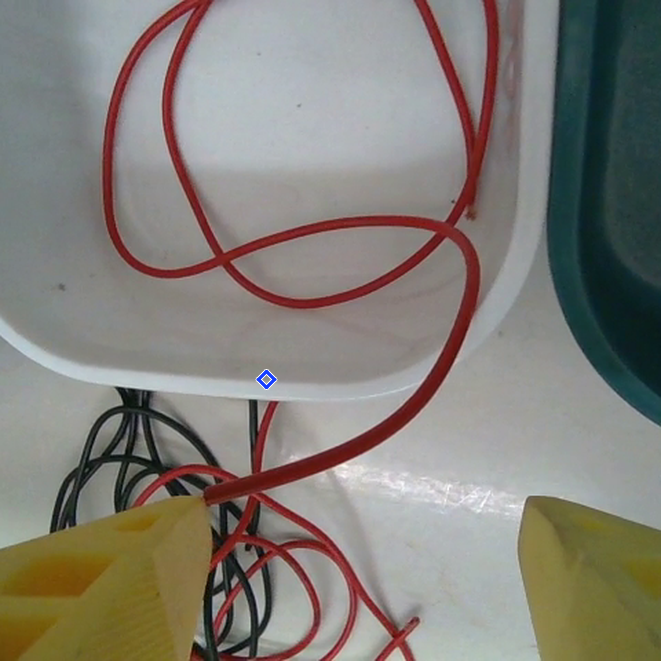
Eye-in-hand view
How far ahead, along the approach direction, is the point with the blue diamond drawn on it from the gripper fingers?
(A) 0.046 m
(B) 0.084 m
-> A
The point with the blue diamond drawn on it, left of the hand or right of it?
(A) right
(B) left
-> B
